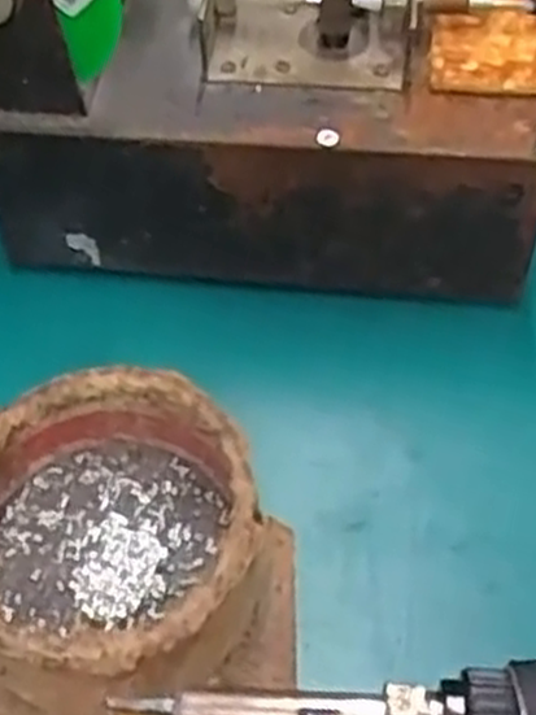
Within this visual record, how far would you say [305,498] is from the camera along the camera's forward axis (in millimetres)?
305

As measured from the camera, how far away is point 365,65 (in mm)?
312

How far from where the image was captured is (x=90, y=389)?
0.920 feet

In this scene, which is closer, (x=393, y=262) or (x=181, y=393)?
(x=181, y=393)

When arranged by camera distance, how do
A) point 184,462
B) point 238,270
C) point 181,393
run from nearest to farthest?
point 181,393
point 184,462
point 238,270

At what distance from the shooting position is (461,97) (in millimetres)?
305

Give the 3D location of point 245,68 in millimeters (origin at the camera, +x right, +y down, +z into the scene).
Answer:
(-7, -92, 313)

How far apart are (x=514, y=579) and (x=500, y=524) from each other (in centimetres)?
1.8

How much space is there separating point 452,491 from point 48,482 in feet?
0.397

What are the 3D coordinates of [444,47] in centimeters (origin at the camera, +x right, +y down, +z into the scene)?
(5.6, -9.7, 31.3)

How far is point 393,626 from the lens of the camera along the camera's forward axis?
28.3cm

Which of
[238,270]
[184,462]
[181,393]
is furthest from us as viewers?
[238,270]

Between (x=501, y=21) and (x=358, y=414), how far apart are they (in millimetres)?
133

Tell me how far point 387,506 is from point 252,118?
122 millimetres

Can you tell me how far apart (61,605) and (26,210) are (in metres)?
0.130

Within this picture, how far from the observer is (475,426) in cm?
32.6

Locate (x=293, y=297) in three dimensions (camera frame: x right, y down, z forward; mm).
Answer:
(9, -21, 350)

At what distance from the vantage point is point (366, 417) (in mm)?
324

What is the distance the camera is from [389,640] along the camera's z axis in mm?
281

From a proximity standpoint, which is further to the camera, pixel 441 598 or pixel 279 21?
pixel 279 21

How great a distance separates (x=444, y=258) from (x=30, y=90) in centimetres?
14.2

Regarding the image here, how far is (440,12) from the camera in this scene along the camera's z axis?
1.035 ft

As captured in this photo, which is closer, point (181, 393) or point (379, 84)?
point (181, 393)
